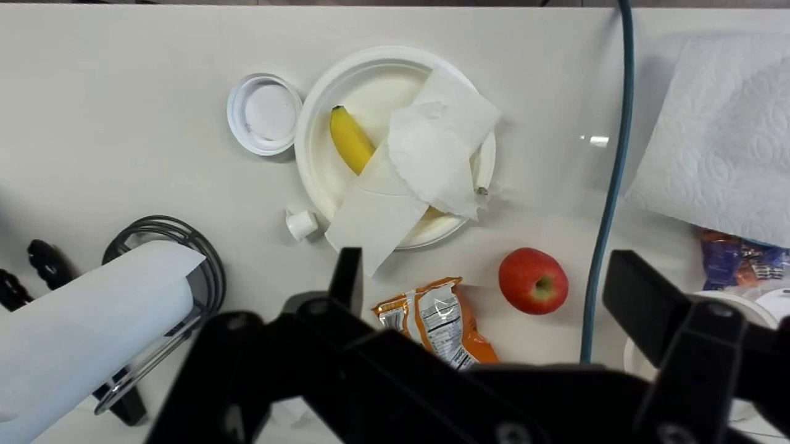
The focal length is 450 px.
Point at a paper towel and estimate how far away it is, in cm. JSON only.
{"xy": [723, 135], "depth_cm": 40.3}
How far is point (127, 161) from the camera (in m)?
0.59
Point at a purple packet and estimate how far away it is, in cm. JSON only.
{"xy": [718, 258], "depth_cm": 48.0}
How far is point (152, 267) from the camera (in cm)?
54.0
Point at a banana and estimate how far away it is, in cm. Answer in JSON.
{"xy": [349, 140], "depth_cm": 49.7}
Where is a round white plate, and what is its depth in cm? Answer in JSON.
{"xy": [370, 84], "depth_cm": 50.6}
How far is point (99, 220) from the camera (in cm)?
62.0
